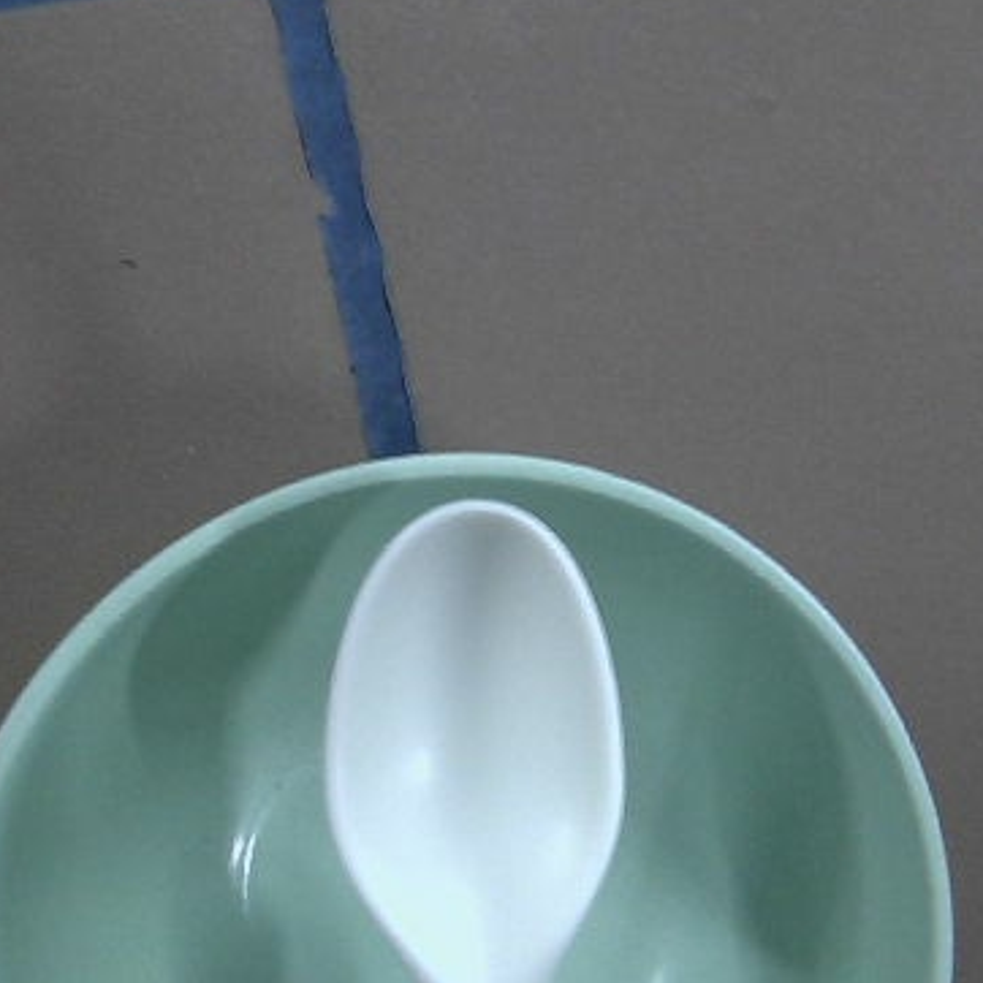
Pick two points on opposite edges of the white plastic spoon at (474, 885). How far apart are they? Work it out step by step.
True size: about 2.9 cm
Edge pixels: (354, 885), (601, 885)
Size in pixels = 601 - 354 = 247 px
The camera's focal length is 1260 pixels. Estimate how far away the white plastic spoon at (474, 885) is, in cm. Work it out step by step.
Depth = focal length * true size / size in pixels = 1260 * 2.9 / 247 = 14.8 cm
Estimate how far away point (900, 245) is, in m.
0.232
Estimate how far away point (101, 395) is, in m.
0.209
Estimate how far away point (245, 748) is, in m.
0.201
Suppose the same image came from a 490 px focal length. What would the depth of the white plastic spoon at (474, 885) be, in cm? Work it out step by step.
Depth = focal length * true size / size in pixels = 490 * 2.9 / 247 = 5.8 cm
